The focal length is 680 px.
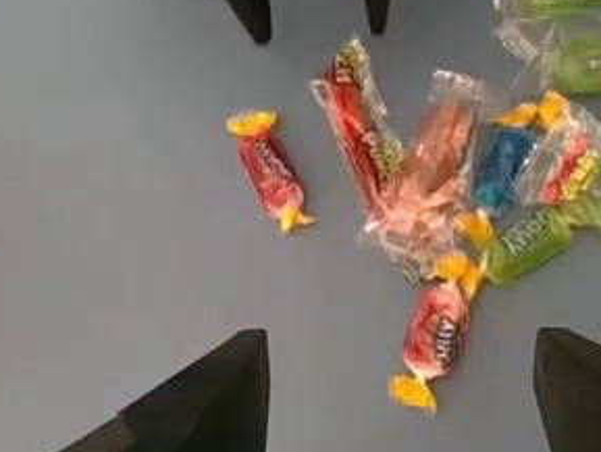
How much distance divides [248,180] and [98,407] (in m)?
0.107

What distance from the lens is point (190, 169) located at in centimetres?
28.4

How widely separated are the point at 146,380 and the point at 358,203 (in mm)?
108

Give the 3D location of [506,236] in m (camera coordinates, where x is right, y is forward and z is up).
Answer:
(0.074, 0.236, -0.004)

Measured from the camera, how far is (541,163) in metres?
0.235

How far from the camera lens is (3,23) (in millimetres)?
331

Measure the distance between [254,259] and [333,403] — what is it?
6.4 cm

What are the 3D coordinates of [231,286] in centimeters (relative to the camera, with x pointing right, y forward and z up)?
(-2.6, 26.6, -2.4)

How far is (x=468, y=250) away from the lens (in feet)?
0.801

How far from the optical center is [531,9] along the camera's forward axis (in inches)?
10.13

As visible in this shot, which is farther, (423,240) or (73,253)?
(73,253)

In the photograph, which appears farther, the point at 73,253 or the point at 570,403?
the point at 73,253

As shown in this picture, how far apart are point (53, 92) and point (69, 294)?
95 mm

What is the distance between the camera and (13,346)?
284 mm

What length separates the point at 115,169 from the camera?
29.4 cm

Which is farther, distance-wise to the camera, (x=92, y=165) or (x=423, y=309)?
(x=92, y=165)

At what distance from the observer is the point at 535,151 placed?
0.236m
